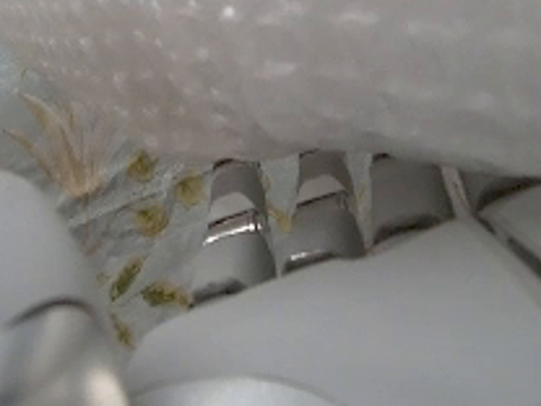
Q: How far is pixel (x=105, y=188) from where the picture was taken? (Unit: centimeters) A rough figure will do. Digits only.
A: 49
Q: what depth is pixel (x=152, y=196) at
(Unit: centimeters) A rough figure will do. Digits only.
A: 51
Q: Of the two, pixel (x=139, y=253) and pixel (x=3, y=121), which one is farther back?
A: pixel (x=139, y=253)
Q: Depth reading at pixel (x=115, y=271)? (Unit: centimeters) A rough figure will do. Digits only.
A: 49
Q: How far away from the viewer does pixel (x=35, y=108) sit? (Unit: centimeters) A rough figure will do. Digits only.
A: 46
